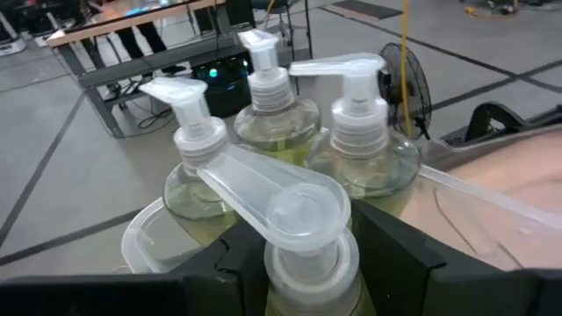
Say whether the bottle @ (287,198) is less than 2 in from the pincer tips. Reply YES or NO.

YES

